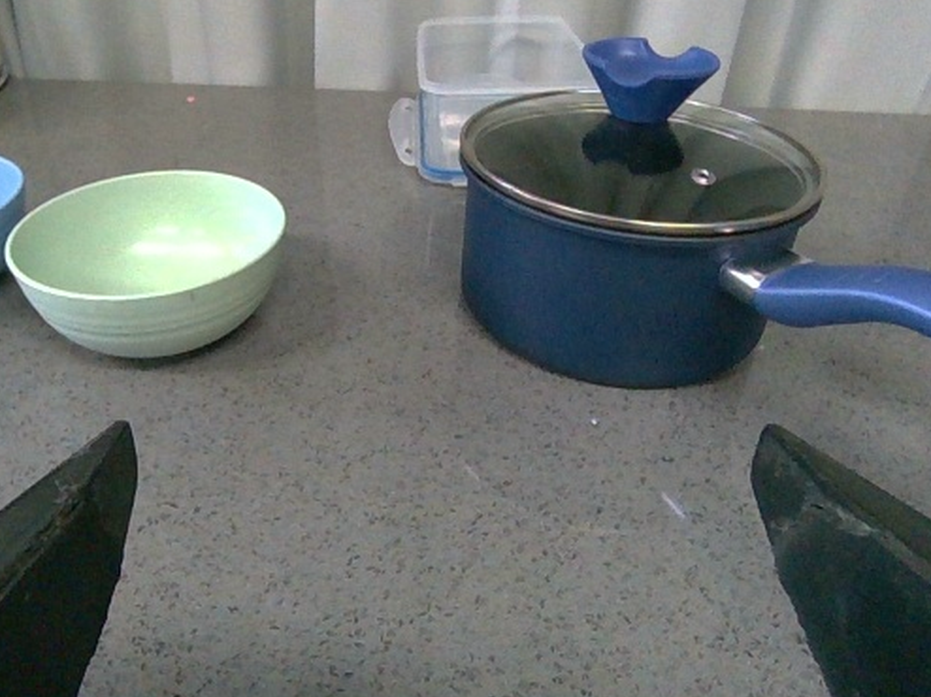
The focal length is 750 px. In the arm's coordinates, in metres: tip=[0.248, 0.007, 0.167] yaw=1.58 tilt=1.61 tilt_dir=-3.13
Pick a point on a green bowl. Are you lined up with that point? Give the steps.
Green bowl: pixel (151, 264)
Going straight down, the gripper lands: below the image
Error right in the image ≈ -0.134 m
Error up in the image ≈ 0.295 m
Image right, in the arm's axes = (cos(yaw), sin(yaw)) = (cos(1.58), sin(1.58)) = (-0.009, 1.000)
Image up, in the arm's axes = (-sin(yaw), cos(yaw)) = (-1.000, -0.009)
Move = error right * image right + error up * image up = -0.134 * (-0.009, 1.000) + 0.295 * (-1.000, -0.009) = (-0.294, -0.137) m
Goal = tip + move = (0.248, 0.007) + (-0.294, -0.137) = (-0.046, -0.130) m
Distance to move = sqrt((-0.294)^2 + (-0.137)^2) = 0.324 m
Lined up (within 0.02 m)? 0.324 >= 0.02, so no
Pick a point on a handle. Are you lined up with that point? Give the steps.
Handle: pixel (801, 292)
Going straight down, the gripper lands: below the image
Error right in the image ≈ 0.151 m
Error up in the image ≈ 0.164 m
Image right, in the arm's axes = (cos(yaw), sin(yaw)) = (cos(1.58), sin(1.58)) = (-0.009, 1.000)
Image up, in the arm's axes = (-sin(yaw), cos(yaw)) = (-1.000, -0.009)
Move = error right * image right + error up * image up = 0.151 * (-0.009, 1.000) + 0.164 * (-1.000, -0.009) = (-0.165, 0.150) m
Goal = tip + move = (0.248, 0.007) + (-0.165, 0.150) = (0.083, 0.157) m
Distance to move = sqrt((-0.165)^2 + 0.150^2) = 0.223 m
Lined up (within 0.02 m)? 0.223 >= 0.02, so no
